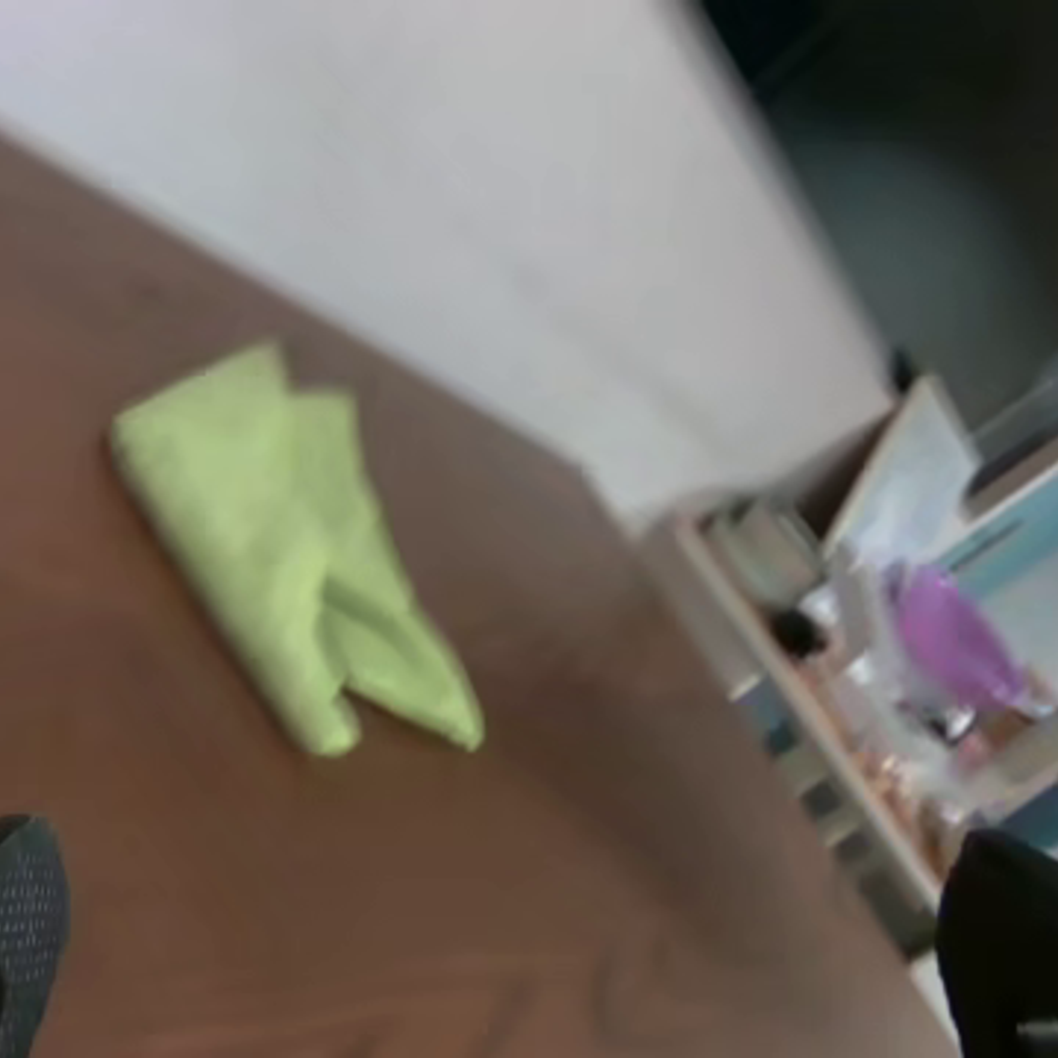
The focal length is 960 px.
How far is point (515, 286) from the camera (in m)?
0.907
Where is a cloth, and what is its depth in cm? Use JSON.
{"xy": [236, 451], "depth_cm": 46.7}
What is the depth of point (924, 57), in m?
0.947
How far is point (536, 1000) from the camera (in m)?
0.412
